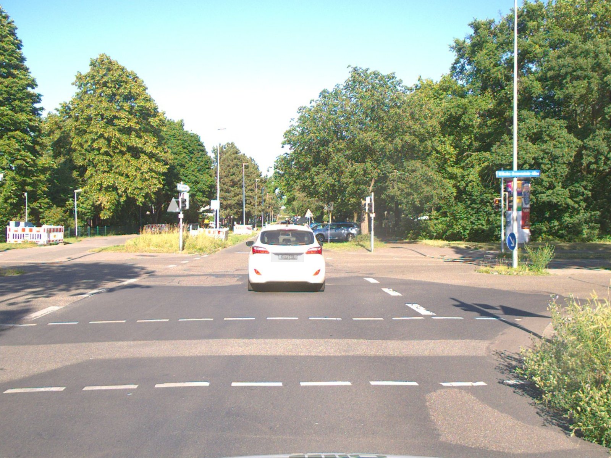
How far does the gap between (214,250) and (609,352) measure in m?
32.9

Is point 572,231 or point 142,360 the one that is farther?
point 572,231

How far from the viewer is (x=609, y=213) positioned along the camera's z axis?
137 ft

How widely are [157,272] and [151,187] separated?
46.2 metres

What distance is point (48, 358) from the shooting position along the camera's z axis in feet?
23.9

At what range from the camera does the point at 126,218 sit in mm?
69571

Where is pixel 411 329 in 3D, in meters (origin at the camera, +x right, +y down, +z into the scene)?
(1.59, 1.44, 9.28)

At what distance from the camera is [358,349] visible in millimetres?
7703

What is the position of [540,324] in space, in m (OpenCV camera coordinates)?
(3.84, 1.50, 10.11)

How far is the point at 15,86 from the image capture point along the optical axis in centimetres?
4608

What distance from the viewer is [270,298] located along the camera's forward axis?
42.6 ft

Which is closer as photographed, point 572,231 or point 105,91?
point 572,231

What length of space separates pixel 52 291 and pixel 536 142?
3543 centimetres

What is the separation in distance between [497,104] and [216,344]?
41.5 metres

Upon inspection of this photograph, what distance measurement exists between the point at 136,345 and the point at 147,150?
6016 cm

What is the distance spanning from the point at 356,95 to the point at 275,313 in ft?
101

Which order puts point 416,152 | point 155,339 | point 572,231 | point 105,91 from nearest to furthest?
1. point 155,339
2. point 572,231
3. point 416,152
4. point 105,91

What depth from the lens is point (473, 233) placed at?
44889mm

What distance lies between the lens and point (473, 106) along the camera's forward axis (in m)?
45.5

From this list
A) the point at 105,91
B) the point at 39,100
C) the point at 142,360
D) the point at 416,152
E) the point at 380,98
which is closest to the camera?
the point at 142,360

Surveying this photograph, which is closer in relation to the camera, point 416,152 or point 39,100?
point 416,152

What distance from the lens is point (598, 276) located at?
748 inches

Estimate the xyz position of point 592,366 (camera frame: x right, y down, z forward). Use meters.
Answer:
(2.50, 1.14, 5.38)
